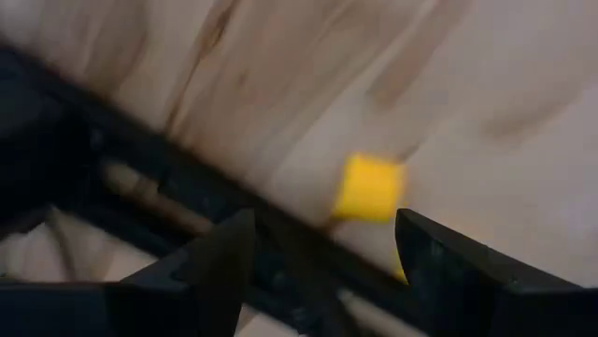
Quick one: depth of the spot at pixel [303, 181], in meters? Approximately 0.186 m.
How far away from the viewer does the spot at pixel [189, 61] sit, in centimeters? Approximately 15.7 cm.
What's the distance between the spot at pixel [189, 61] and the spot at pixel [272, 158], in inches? Approximately 2.7 in.
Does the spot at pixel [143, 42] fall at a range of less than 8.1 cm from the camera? No.
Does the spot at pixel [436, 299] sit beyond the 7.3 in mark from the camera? No.
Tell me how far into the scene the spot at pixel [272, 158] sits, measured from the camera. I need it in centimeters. Approximately 18.0 cm.
